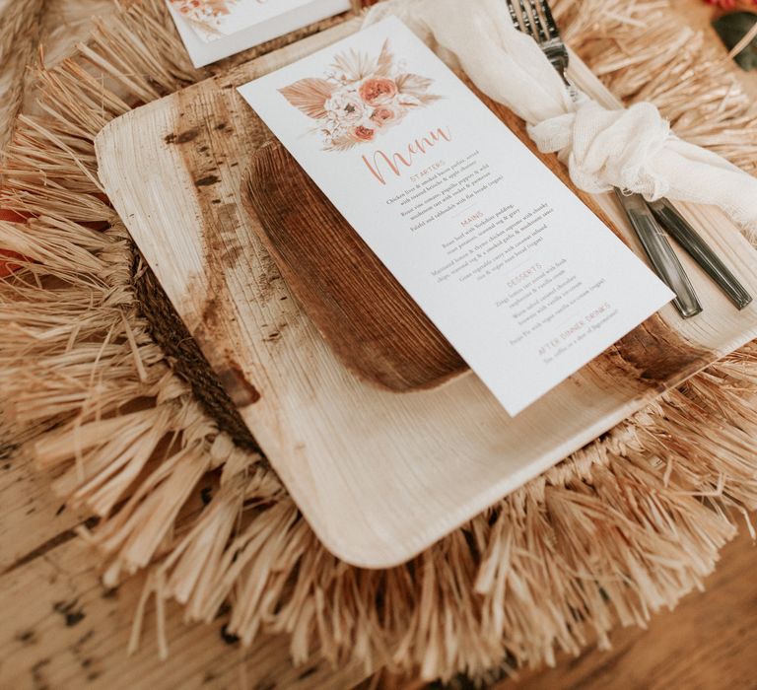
[INFO] depth at the stationery card at (458,210): 38cm
[INFO] dist the stationery card at (458,210) to the silver knife at (660,253): 10cm
[INFO] depth at the silver knife at (660,253): 40cm
